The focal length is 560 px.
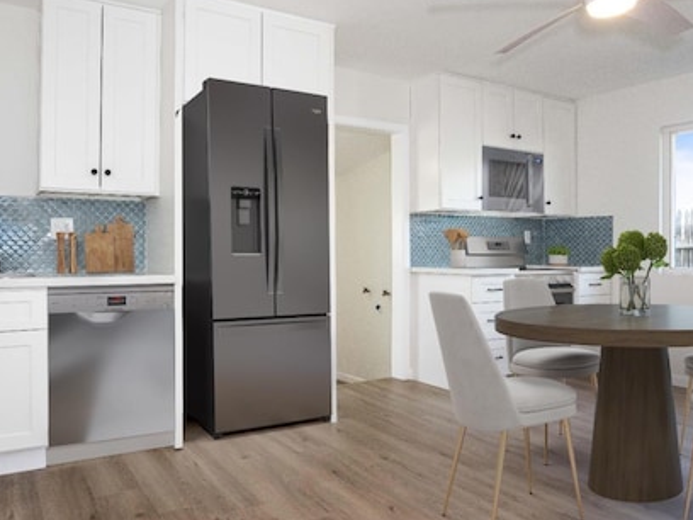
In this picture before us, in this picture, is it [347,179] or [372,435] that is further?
[347,179]

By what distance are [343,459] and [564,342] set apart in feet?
4.26

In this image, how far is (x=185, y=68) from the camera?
3.06 metres

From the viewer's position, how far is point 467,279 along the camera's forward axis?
4362 millimetres

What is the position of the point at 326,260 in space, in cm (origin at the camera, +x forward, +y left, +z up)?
(337, 13, 0)

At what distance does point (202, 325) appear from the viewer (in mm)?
3056

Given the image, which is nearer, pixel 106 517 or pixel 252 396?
pixel 106 517

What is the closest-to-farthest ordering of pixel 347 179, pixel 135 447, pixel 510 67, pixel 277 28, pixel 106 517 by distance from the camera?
pixel 106 517 < pixel 135 447 < pixel 277 28 < pixel 510 67 < pixel 347 179

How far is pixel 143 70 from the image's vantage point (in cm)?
319

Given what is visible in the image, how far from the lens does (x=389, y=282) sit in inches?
197

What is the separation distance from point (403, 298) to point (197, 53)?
2645 millimetres

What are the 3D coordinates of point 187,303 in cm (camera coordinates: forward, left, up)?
(329, 96, -26)

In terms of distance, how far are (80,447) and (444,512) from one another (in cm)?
175

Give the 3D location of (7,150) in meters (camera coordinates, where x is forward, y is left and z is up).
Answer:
(3.06, 2.01, 0.65)

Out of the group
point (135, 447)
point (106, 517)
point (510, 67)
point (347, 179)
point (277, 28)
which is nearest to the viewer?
point (106, 517)

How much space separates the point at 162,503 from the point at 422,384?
2.69 metres

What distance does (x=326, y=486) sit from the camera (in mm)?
2514

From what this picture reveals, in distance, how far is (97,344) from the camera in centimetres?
266

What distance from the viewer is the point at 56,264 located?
3.16 meters

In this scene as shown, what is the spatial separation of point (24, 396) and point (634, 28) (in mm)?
4264

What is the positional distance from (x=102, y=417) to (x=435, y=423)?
1959mm

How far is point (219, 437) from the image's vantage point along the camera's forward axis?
3.04 meters

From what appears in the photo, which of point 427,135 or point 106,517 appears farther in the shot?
point 427,135
